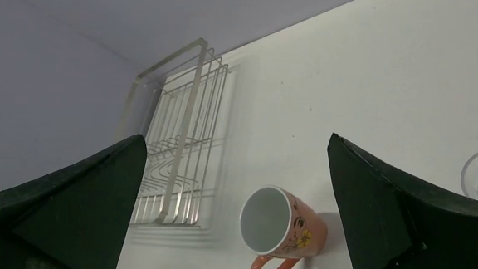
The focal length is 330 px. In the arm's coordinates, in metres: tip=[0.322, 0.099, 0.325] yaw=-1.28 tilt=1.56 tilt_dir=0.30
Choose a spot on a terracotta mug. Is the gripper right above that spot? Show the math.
Terracotta mug: at (296, 237)
Spot straight below the gripper: (454, 265)
Offset right in the picture: about -0.132 m
Offset up in the picture: about 0.035 m
Picture right, in the arm's axes = (cos(yaw), sin(yaw)) = (cos(-1.28), sin(-1.28)) = (0.287, -0.958)
Picture up, in the arm's axes = (-sin(yaw), cos(yaw)) = (0.958, 0.287)
Move = offset right * picture right + offset up * picture up = -0.132 * (0.287, -0.958) + 0.035 * (0.958, 0.287) = (-0.004, 0.137) m
Goal = tip + move = (0.322, 0.099) + (-0.004, 0.137) = (0.318, 0.236) m
Length of the move = sqrt((-0.004)^2 + 0.137^2) = 0.137 m
Lined up (within 0.02 m)? 0.137 >= 0.02, so no
